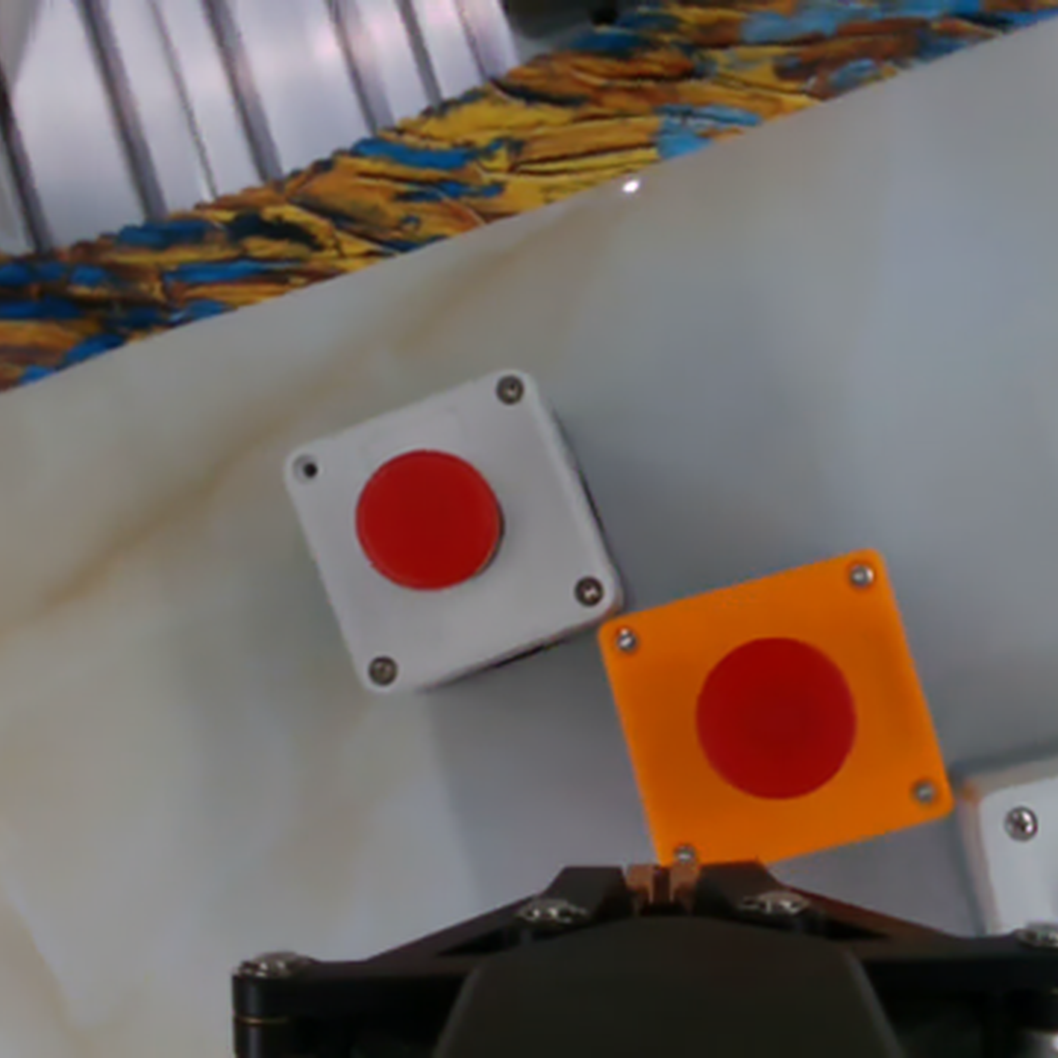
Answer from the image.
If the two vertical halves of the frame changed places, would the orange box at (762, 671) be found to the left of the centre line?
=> yes
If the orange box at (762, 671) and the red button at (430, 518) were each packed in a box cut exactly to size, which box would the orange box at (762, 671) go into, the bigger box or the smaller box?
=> the bigger box
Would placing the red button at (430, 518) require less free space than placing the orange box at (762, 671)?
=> yes
